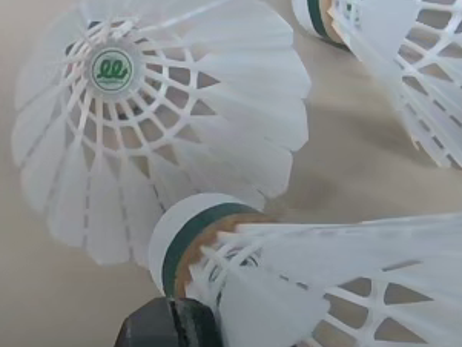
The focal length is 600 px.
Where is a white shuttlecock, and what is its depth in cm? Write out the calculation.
Location: (160, 95)
Endpoints: (21, 174), (292, 40)
Size in the image = sqrt((292 - 21)^2 + (174 - 40)^2) = 302 px
Real size: about 7.0 cm
Distance = focal length * real size / size in the image = 600 * 7.0 / 302 = 13.9 cm
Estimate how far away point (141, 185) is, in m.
0.146
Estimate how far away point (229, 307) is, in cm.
8.6
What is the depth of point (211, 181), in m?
0.148
